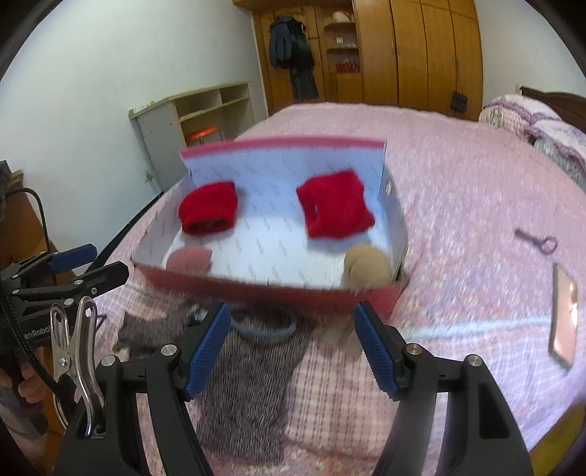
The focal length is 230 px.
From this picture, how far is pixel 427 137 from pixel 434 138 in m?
0.03

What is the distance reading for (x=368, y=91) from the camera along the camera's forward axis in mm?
2091

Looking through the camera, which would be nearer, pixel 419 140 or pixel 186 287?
pixel 186 287

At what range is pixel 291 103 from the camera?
2.92 metres

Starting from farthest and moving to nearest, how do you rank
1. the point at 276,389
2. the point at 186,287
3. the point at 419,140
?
the point at 419,140
the point at 186,287
the point at 276,389

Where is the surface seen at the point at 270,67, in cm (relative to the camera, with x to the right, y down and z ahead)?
(-34.3, -267.2, 256.9)

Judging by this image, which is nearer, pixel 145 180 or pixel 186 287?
pixel 186 287

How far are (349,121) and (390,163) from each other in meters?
0.44

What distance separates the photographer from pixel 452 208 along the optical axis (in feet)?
0.87

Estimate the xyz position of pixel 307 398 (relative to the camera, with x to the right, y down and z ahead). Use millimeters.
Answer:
(11, 118, 150)

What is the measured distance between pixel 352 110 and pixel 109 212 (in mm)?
1489

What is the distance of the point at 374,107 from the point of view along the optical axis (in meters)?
1.03

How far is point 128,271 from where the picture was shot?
147mm

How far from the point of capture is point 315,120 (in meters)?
0.77

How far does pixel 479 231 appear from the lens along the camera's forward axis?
23.4 cm

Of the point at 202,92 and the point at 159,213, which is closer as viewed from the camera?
the point at 159,213

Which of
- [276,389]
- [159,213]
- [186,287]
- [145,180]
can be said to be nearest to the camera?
[276,389]

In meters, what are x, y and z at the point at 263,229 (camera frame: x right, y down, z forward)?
(-0.036, -0.022, 0.273)

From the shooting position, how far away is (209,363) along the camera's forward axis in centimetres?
7.8

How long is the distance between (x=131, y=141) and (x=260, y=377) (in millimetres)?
1593

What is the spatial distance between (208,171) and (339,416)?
33.0 cm

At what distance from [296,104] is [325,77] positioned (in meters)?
0.61

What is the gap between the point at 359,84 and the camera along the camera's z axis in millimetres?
2126
